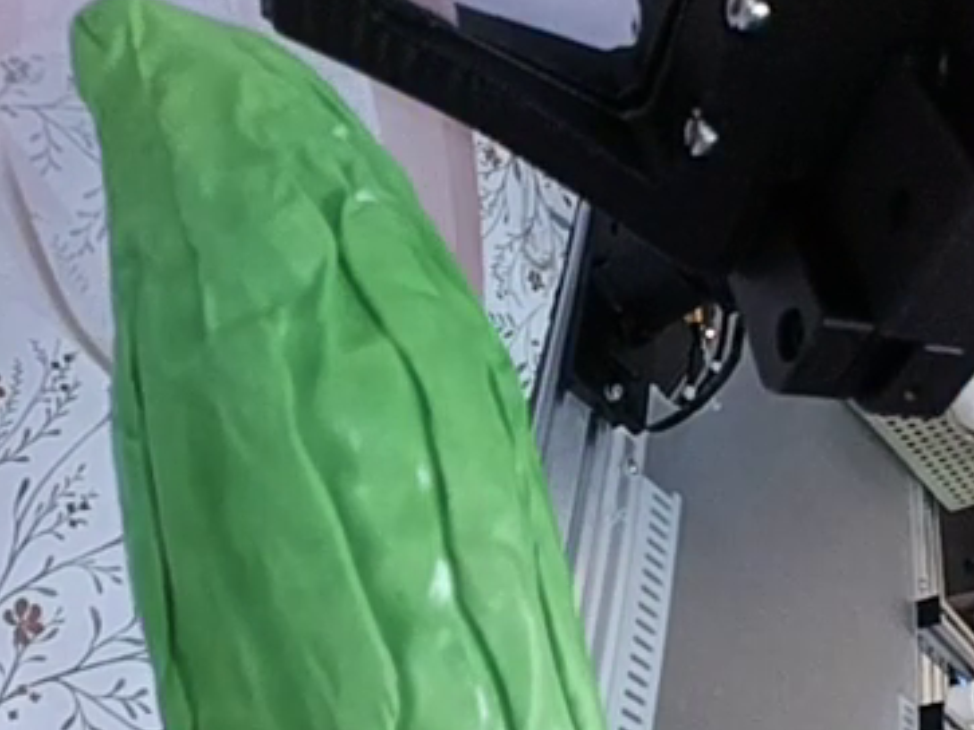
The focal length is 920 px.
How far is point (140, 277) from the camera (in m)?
0.075
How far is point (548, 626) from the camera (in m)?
0.070
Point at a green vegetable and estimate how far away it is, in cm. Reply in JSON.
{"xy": [352, 632], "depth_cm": 6.5}
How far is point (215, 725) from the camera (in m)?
0.067
